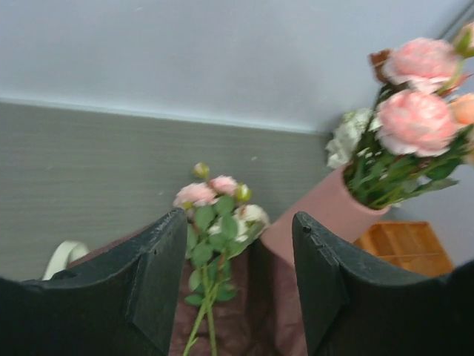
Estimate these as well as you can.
If pixels are streamed from the bottom row upward, does the vase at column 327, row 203 arrive after the flower at column 417, row 131?
Answer: no
Reading the objects left to right like words in a sentence, does the vase come before or after the flower at column 417, row 131?
Answer: before
If this picture were rotated 90 degrees counterclockwise, which of the vase or the flower at column 417, row 131 would be further left?
Answer: the flower
If a box is put right beside the flower at column 417, row 131 on its left-hand side in the picture, is it horizontally closer to the vase than the flower at column 417, row 131 is?
Answer: yes
